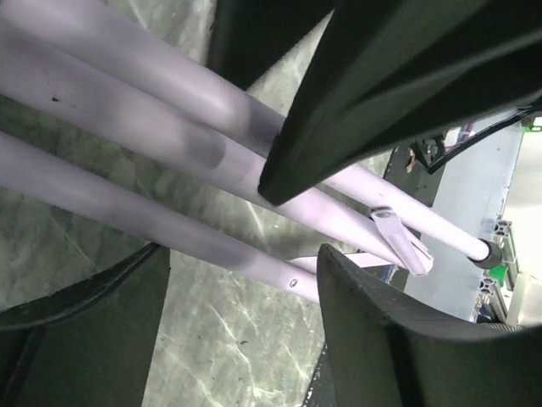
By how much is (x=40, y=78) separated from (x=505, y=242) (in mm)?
855

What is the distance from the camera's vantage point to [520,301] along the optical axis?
90.3 cm

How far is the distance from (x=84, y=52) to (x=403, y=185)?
324mm

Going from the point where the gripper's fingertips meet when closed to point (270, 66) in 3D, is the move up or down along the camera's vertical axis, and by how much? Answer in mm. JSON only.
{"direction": "up", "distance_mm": 68}

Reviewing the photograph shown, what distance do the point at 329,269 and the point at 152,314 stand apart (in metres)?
0.062

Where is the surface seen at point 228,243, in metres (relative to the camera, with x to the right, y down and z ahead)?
(-0.017, 0.016, 0.147)

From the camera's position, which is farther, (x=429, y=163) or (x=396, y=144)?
(x=429, y=163)

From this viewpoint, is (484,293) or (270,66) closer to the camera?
(270,66)

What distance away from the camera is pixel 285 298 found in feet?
0.788

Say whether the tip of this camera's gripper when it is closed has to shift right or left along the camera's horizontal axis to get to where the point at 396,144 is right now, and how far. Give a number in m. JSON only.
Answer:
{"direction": "right", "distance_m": 0.047}

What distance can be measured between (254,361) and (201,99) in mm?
180

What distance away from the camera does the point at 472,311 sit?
69.1 cm

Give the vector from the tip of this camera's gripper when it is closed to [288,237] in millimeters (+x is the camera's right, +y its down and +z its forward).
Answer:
(22, 3, 84)

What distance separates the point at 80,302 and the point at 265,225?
140mm

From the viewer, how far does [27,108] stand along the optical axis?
117mm

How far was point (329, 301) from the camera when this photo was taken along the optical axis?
4.87 inches

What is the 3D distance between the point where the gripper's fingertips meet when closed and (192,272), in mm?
43

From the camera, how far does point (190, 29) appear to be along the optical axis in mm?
159

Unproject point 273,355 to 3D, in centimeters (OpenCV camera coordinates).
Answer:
(0.2, 10.0, 23.9)

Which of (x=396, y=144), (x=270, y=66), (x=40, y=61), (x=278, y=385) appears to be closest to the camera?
(x=40, y=61)

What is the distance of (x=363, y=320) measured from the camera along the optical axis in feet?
0.288

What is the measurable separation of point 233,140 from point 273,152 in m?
0.021

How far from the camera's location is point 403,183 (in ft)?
1.159

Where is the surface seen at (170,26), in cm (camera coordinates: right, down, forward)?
(-4.2, -7.4, 15.2)

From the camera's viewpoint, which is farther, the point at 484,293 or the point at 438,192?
the point at 484,293

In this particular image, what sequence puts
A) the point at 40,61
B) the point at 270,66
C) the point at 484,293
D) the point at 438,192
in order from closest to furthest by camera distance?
the point at 40,61
the point at 270,66
the point at 438,192
the point at 484,293

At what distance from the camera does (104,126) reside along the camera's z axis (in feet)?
0.294
